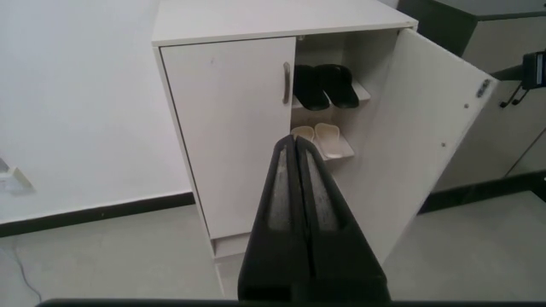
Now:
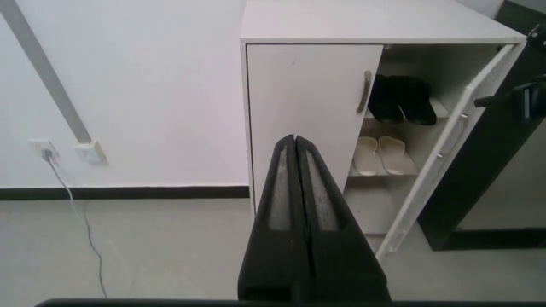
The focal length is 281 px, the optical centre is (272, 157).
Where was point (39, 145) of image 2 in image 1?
out of view
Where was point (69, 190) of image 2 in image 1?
out of view
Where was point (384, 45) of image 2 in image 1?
[296, 37]
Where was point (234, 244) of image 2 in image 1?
[190, 252]
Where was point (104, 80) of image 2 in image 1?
[12, 100]
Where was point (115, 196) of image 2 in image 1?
[51, 225]
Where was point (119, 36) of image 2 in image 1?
[21, 49]
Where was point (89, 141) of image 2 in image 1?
[6, 169]
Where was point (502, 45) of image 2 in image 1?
[400, 29]
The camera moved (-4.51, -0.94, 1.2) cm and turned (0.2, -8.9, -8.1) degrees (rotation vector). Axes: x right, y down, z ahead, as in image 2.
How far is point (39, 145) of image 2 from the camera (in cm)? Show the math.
Match in image 1: out of view, so can't triangulate
Depth ≈ 103.7 cm
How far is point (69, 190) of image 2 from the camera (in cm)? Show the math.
Match in image 1: out of view, so can't triangulate
Depth ≈ 120.4 cm
